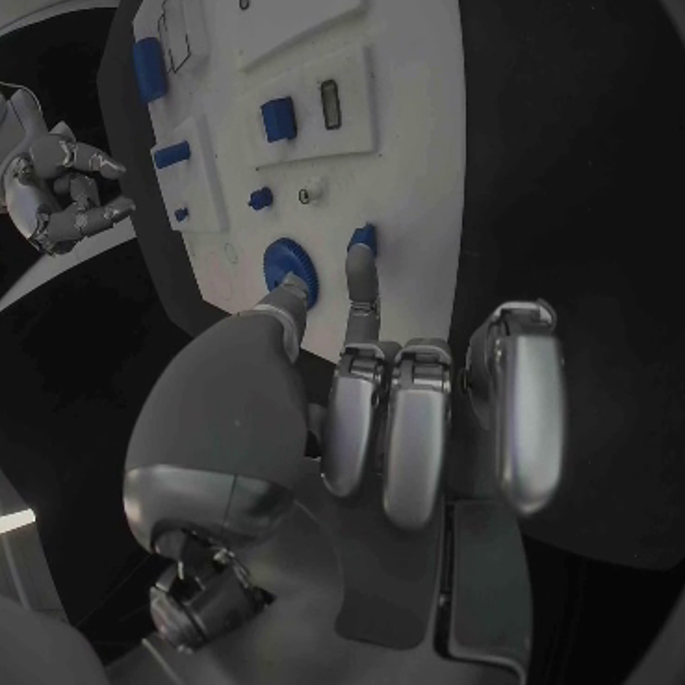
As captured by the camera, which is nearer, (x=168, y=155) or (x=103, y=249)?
(x=168, y=155)

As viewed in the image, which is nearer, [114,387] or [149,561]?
[149,561]

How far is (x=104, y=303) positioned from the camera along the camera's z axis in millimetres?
1007

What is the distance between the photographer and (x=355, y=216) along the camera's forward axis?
0.522 feet

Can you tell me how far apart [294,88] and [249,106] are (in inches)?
1.82

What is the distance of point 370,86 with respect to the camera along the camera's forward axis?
0.107 metres

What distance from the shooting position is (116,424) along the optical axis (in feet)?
3.224

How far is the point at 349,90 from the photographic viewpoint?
0.360ft

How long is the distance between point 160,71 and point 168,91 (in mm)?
24

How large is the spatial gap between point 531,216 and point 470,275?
0.150ft

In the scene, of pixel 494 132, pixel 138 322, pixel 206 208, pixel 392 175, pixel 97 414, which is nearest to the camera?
pixel 494 132

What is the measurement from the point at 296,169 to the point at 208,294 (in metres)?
0.263

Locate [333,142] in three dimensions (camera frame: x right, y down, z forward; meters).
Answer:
(-0.004, -0.095, 0.132)

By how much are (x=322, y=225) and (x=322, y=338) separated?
0.092m

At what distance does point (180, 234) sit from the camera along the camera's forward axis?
12.94 inches

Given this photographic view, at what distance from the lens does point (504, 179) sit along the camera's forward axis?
106mm

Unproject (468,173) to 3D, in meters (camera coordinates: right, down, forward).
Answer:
(0.069, -0.069, 0.114)

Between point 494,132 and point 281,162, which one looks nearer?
point 494,132

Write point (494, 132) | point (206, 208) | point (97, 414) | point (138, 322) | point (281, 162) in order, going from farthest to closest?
point (138, 322)
point (97, 414)
point (206, 208)
point (281, 162)
point (494, 132)

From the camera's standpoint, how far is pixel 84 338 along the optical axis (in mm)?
900

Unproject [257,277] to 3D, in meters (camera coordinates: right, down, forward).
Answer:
(-0.092, -0.056, 0.258)

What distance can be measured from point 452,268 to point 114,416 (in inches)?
61.49

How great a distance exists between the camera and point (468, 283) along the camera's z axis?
145mm
